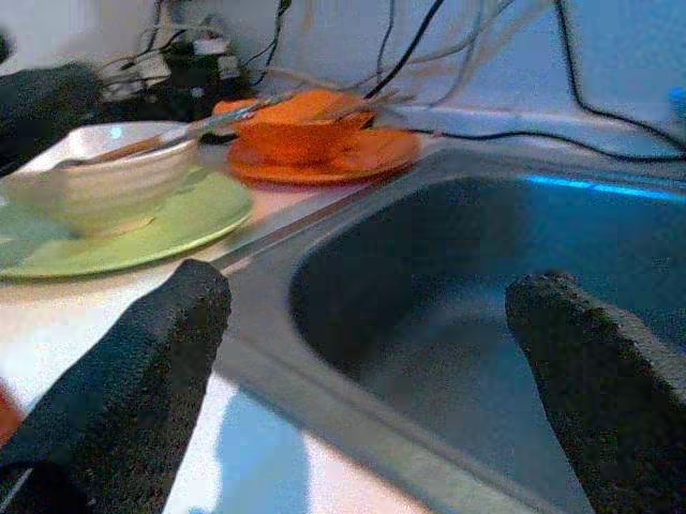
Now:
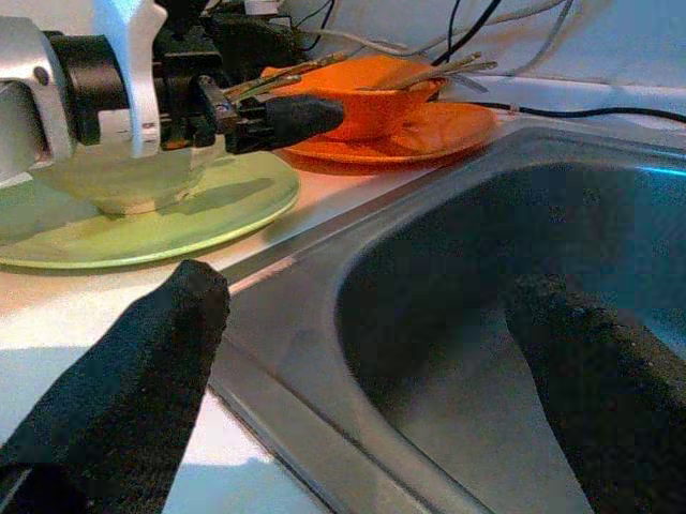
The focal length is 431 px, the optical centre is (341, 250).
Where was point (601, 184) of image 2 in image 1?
[506, 193]
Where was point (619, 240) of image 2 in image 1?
[524, 239]
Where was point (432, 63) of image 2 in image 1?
[365, 96]
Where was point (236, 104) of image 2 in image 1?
[197, 137]
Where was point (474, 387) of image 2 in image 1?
[414, 371]
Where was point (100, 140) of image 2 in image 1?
moved
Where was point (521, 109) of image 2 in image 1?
[442, 133]
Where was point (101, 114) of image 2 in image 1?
moved
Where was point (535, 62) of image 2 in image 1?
[450, 95]
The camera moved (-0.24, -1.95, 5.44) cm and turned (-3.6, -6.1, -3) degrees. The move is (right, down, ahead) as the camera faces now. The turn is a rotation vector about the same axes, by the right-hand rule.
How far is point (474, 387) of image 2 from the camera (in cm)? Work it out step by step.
Match in image 1: (414, 371)
Lens distortion: small
Without the rotation = (414, 371) rotated by (3.6, 6.1, 3) degrees = (455, 350)
Disparity in y = 350 − 387 = -37 px
Pixels from centre = 350 − 250 = 100 px
Depth = (focal length × move down − pixels from centre × move ahead) / disparity = (431 × (-1.95) − 100 × 5.44) / (-37) = (-840.45 − 544) / (-37) = -1384.45 / (-37) = 37.4 cm
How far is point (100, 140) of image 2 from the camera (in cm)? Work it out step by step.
Match in image 1: it moved, so can't triangulate
Estimated depth ≈ 20.1 cm
